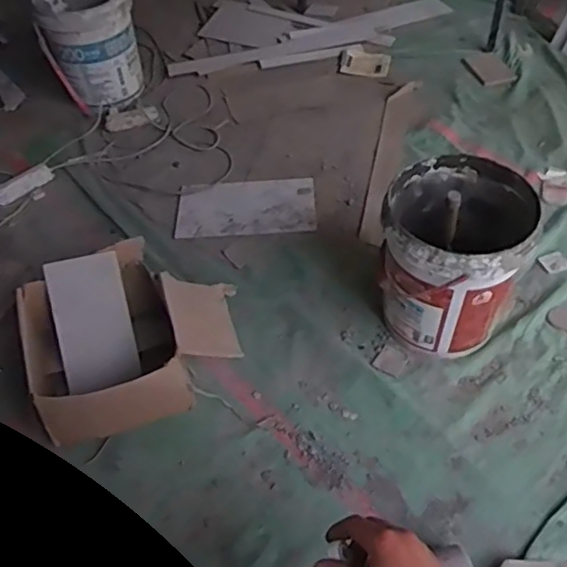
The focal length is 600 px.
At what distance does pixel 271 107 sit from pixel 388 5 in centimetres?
86.4

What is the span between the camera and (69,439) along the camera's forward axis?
1.240m

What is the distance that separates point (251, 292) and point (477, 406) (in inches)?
23.88

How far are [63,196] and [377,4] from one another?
5.084 feet

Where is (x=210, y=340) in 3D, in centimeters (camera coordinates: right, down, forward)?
(-15.4, 12.1, 127.3)

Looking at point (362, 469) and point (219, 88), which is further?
point (219, 88)

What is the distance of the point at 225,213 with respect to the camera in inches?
68.60

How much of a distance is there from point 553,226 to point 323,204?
2.070 feet

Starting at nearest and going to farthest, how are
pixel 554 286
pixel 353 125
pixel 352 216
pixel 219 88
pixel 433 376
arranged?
1. pixel 433 376
2. pixel 554 286
3. pixel 352 216
4. pixel 353 125
5. pixel 219 88

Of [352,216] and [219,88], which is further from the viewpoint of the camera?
[219,88]

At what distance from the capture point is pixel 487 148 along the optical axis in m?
1.876

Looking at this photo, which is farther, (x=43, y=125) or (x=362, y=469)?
(x=43, y=125)

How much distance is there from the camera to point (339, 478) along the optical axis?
1.234m

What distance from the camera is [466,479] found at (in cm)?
121.4

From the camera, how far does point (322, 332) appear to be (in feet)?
4.766

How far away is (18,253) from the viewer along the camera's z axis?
167.8 cm

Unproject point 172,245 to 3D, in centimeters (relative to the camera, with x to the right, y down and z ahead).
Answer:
(-30.6, -10.4, 166.2)

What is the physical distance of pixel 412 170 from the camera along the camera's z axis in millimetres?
1298

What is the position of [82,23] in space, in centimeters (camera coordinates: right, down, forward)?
(-62.0, -79.9, 185.6)

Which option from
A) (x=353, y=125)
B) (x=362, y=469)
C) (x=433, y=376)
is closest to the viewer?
(x=362, y=469)

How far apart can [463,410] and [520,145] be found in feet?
3.153

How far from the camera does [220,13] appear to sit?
2444mm

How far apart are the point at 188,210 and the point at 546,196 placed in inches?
40.45
